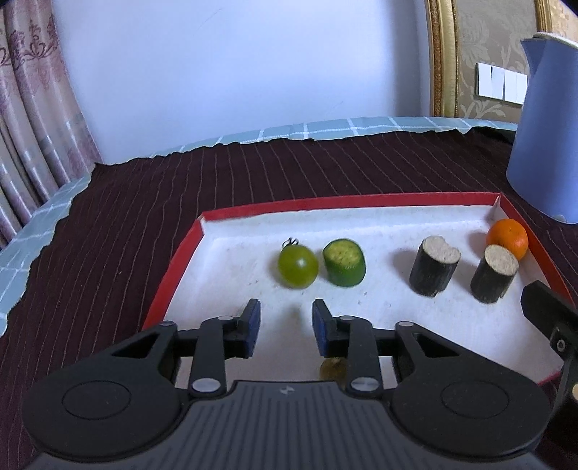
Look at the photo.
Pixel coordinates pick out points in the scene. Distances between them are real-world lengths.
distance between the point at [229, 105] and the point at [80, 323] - 72.3 centimeters.
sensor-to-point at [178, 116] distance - 77.6 centimeters.
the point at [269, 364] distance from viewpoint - 17.0 centimeters.
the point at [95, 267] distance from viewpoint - 27.7 centimeters.
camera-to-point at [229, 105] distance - 73.7 centimeters.
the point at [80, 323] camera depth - 21.4 centimeters.
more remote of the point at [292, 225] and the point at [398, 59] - The point at [398, 59].
